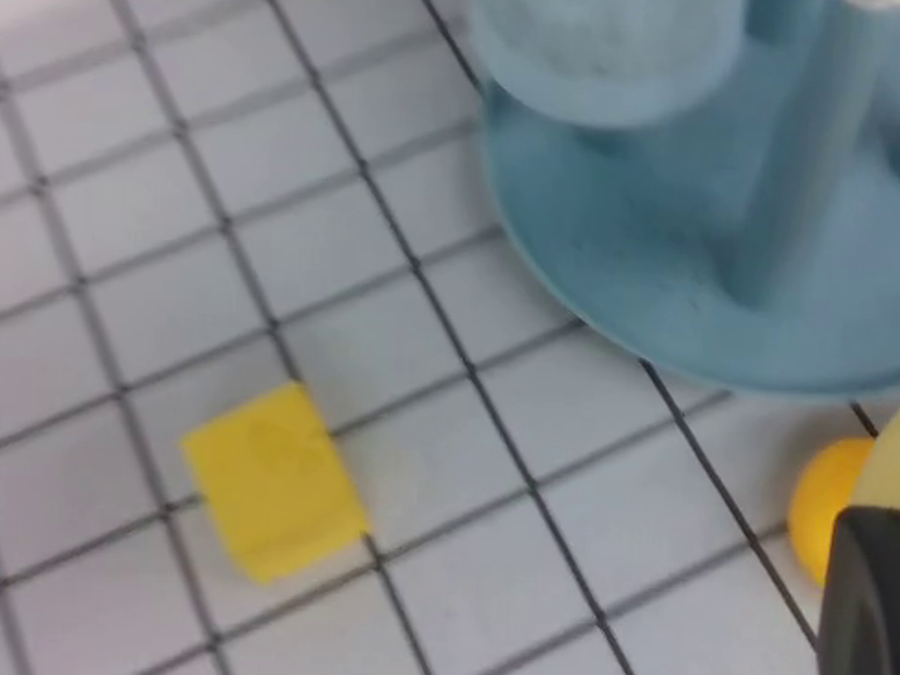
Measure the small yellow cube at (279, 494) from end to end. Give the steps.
True size ≈ 5.0 cm
Edges: (236, 408), (314, 563)
Size in the image = sqrt((314 - 236)^2 + (563 - 408)^2) = 174 px
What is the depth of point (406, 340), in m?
0.349
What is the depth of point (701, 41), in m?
0.293
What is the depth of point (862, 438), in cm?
33.1
